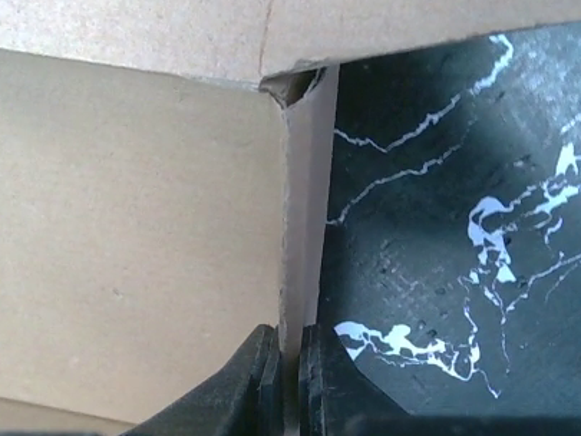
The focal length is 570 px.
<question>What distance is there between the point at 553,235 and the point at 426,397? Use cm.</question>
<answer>7.9 centimeters</answer>
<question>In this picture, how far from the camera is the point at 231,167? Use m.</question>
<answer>0.180 meters</answer>
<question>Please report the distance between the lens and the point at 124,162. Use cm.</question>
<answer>18.7 centimeters</answer>
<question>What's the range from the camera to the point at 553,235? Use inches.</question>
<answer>7.2 inches</answer>
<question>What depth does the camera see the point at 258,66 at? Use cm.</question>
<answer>9.0 centimeters</answer>
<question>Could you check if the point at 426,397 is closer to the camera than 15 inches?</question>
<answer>yes</answer>
